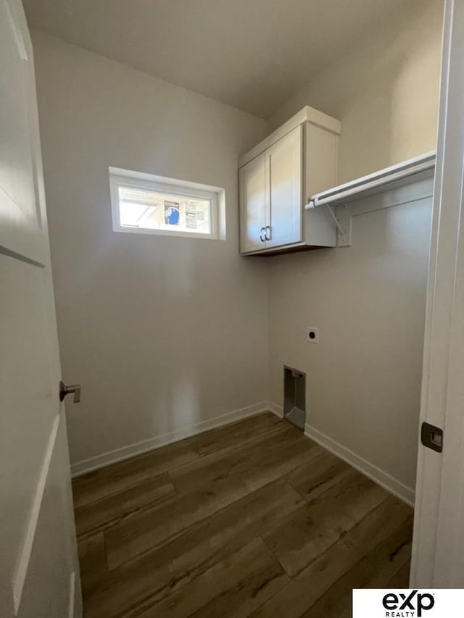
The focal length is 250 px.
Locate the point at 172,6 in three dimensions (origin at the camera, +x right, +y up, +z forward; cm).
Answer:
(-33, 168, 138)

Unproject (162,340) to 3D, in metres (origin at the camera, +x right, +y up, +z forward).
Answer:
(-0.58, -0.27, 2.08)

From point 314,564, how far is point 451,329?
1.35m

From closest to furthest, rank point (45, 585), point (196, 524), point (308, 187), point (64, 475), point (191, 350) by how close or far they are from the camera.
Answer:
point (45, 585) < point (64, 475) < point (196, 524) < point (308, 187) < point (191, 350)

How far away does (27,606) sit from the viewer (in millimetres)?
437

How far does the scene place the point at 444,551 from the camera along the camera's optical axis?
27.3 inches

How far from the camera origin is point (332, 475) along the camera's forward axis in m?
1.77

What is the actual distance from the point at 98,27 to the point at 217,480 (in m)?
2.99

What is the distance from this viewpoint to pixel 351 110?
5.66 ft

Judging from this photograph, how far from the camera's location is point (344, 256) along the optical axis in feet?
5.99

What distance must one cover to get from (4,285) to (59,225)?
1507mm

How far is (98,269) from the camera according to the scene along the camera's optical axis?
5.90ft

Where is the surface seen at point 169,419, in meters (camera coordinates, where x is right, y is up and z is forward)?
(-0.54, -0.95, 2.15)

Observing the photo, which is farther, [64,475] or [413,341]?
[413,341]

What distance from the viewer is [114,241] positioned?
72.3 inches

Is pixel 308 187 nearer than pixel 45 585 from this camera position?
No

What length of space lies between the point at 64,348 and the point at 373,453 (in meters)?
2.27

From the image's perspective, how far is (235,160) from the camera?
2.26 m

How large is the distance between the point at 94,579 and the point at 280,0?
3.11m

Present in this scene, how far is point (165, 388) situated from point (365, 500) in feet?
5.23

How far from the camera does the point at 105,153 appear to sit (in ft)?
5.78

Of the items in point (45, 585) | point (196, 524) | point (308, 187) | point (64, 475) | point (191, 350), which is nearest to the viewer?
point (45, 585)

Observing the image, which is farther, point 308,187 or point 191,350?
point 191,350
